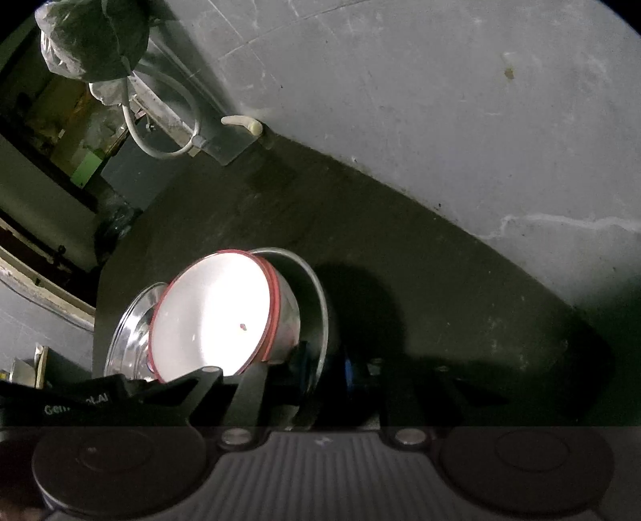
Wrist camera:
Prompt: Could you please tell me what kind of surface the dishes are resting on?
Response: They are resting on a dark, smooth countertop beside a grey wall.

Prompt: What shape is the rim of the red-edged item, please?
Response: Its rim is round.

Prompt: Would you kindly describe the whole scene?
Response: A dark counter runs along a grey, slightly marked wall, with a white bowl with a red rim and some shiny metal dishes grouped together on it. A black gripper fills the bottom of the view. At the upper left there are a plastic-wrapped item, a looped pale tube and a cluttered, shadowy area.

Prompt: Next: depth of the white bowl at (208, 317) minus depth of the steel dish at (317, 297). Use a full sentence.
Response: The offset in depth of the white bowl at (208, 317) relative to the steel dish at (317, 297) is 26 mm.

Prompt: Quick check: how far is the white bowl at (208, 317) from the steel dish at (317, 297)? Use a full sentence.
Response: Measured point to point, the white bowl at (208, 317) and the steel dish at (317, 297) are 71 mm apart.

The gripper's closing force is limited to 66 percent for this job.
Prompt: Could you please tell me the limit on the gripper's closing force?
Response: 66 percent

